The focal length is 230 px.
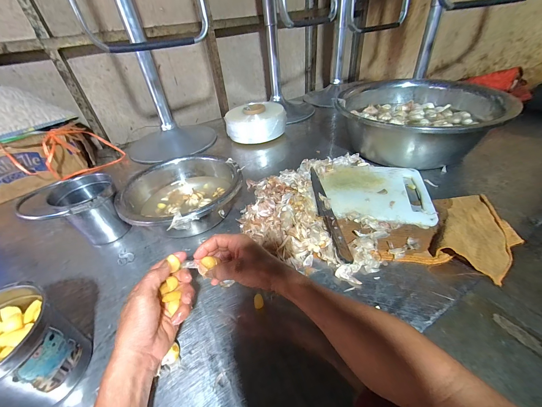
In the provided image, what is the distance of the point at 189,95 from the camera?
118.4 cm

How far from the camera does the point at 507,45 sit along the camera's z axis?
0.912 meters

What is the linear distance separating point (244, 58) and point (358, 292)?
1282 mm

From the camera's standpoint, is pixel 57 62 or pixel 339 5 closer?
pixel 57 62

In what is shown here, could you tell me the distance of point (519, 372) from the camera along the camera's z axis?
3.123ft

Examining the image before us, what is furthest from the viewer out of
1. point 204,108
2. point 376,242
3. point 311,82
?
point 311,82

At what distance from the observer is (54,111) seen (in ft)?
2.683

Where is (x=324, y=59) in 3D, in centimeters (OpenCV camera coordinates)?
(33.7, -91.1, 144.7)

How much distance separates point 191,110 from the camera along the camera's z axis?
1.231 metres

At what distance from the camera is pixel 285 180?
65.7 centimetres

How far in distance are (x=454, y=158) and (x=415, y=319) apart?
509 mm

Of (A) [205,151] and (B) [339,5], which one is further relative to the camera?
(B) [339,5]

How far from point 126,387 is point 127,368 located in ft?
0.058

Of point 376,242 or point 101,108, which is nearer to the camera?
point 376,242

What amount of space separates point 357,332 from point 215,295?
0.839 ft

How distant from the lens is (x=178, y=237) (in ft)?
1.808

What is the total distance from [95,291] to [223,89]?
1070 millimetres

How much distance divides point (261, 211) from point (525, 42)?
122.3cm

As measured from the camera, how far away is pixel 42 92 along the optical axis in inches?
36.35

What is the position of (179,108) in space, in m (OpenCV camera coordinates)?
(-0.477, -0.495, 1.196)

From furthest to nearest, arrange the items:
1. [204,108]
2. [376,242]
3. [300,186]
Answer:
[204,108], [300,186], [376,242]

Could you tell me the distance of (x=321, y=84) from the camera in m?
1.537

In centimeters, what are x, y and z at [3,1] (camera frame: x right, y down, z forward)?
(-90.9, -68.4, 77.8)
